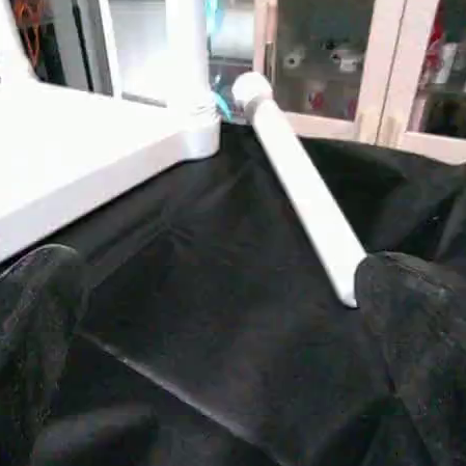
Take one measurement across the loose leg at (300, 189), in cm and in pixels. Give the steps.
Actual size ≈ 3.0 cm
Opposite edges: (288, 196), (322, 178)
Size in pixels = sqrt((322 - 288)^2 + (196 - 178)^2) = 38 px
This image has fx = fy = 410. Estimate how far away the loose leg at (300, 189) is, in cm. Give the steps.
Distance = focal length * actual size / size in pixels = 410 * 3.0 / 38 = 32.4 cm
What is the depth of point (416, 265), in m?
0.08
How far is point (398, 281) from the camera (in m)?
0.08
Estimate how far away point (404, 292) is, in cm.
7.9
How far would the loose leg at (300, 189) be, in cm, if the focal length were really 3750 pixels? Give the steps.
Distance = focal length * actual size / size in pixels = 3750 * 3.0 / 38 = 296.1 cm
